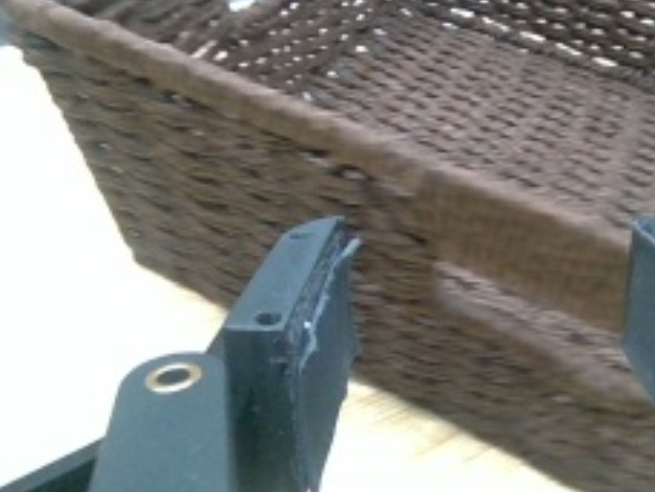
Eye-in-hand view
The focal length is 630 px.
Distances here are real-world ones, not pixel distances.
range the spot at <478, 404> to the spot at <553, 274> ... 3.0 inches
lens-to-spot at <619, 107> distance ... 13.3 inches
the spot at <305, 4> vs the spot at <228, 197> nearer ... the spot at <228, 197>
camera range to the spot at <553, 274> ... 6.0 inches
deeper of the spot at <18, 179> and the spot at <478, 404> ... the spot at <18, 179>
the spot at <544, 99> z-depth ... 13.6 inches
the spot at <18, 179> to the spot at <619, 107> dist ... 12.6 inches
